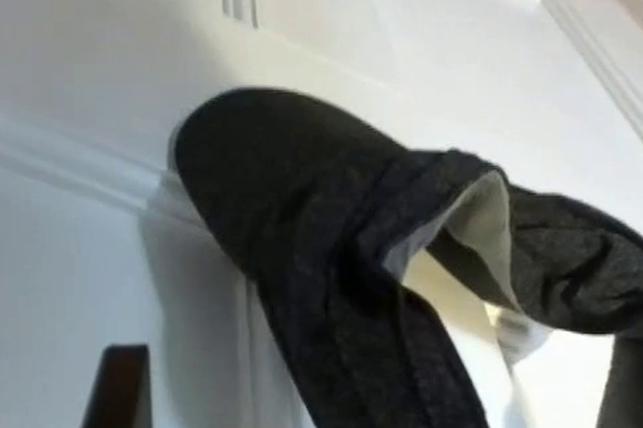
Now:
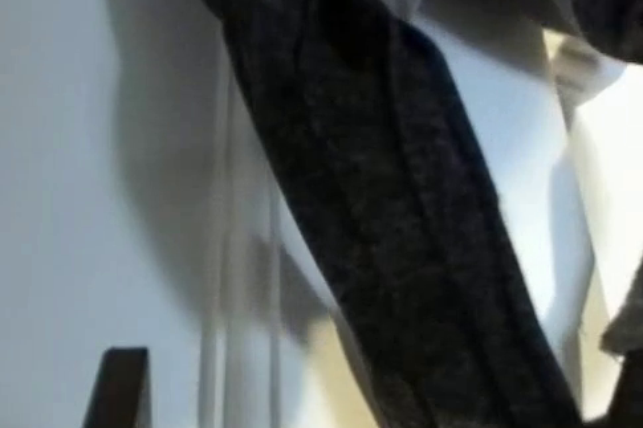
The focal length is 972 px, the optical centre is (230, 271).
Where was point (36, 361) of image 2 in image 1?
out of view
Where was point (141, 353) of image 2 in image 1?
on the gripper
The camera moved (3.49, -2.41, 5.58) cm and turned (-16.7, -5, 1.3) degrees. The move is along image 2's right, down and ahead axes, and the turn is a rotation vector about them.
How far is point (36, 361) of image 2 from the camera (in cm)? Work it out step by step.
Match in image 1: out of view, so can't triangulate
Depth by eye ≈ 21.0 cm
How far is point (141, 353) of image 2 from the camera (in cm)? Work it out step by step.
Match in image 1: it moves with the camera, so can't triangulate
Depth by eye ≈ 15.2 cm
